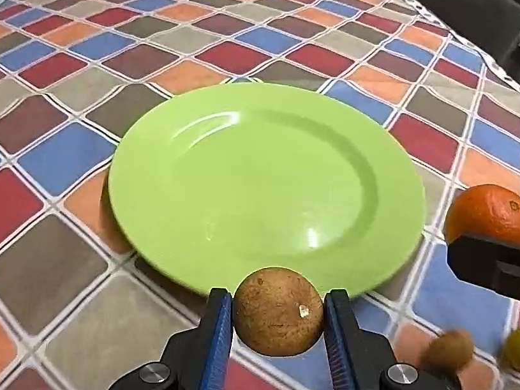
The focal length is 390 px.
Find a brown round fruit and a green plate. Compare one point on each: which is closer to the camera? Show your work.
Brown round fruit: pixel (276, 307), depth ~ 10.7 cm
Green plate: pixel (230, 180), depth ~ 27.7 cm
Compare the depths: 10.7 < 27.7
Answer: brown round fruit
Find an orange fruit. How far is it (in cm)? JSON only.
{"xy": [492, 212], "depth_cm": 13.4}
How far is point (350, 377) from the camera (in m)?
0.08
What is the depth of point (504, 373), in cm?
19.7
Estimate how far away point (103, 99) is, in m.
0.34
